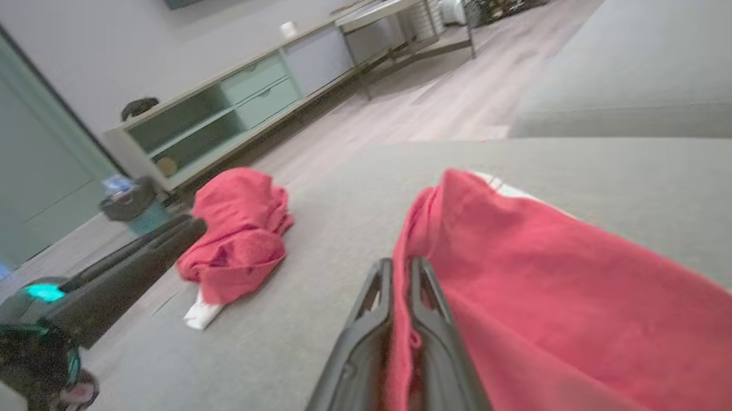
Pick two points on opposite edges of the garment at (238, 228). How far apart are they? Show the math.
True size ~ 15.4 cm
Opposite edges: (218, 304), (255, 171)
Size in pixels = sqrt((255 - 218)**2 + (304 - 171)**2) = 138 px
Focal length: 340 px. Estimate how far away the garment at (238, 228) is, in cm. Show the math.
Depth = focal length * true size / size in pixels = 340 * 15.4 / 138 = 37.9 cm
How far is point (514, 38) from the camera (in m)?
2.16
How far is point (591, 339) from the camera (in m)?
0.14
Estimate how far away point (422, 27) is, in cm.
295.6
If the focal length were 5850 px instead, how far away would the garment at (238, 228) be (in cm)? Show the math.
Depth = focal length * true size / size in pixels = 5850 * 15.4 / 138 = 652.8 cm
